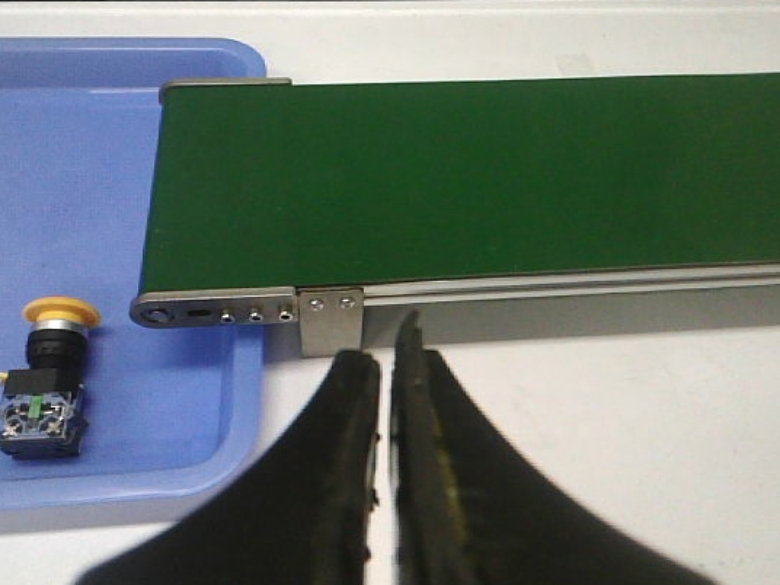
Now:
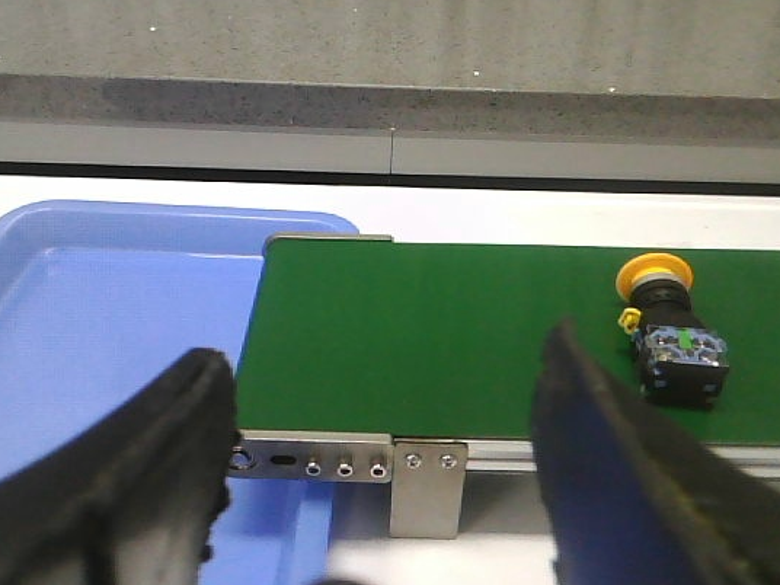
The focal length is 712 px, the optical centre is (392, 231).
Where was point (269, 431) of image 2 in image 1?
[183, 291]
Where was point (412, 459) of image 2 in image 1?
[315, 303]
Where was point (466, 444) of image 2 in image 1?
[362, 289]
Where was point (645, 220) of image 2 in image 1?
[546, 31]
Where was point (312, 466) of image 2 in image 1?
[225, 317]
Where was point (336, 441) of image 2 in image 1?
[246, 296]
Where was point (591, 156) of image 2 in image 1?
out of view
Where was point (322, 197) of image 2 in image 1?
[221, 16]
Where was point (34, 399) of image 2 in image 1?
out of view
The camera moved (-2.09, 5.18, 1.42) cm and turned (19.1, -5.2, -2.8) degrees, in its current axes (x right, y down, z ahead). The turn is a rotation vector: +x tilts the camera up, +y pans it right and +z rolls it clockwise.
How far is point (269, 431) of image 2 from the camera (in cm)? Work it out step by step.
In image 1: (183, 291)
Lens distortion: small
With the camera's turn undone = (183, 291) rotated by (-19.1, 5.2, 2.8) degrees = (228, 532)
Shift in y = 532 - 431 = 101 px
Pixels from centre = 532 - 231 = 301 px
Depth = (focal length × move down - pixels from centre × move ahead) / shift = (712 × 5.18 - 301 × 1.42) / 101 = (3688.16 - 427.42) / 101 = 3260.74 / 101 = 32.3 cm
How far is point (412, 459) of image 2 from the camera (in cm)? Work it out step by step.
In image 1: (315, 303)
Lens distortion: small
With the camera's turn undone = (315, 303) rotated by (-19.1, 5.2, 2.8) degrees = (366, 557)
Shift in y = 557 - 459 = 98 px
Pixels from centre = 557 - 231 = 326 px
Depth = (focal length × move down - pixels from centre × move ahead) / shift = (712 × 5.18 - 326 × 1.42) / 98 = (3688.16 - 462.92) / 98 = 3225.24 / 98 = 32.9 cm
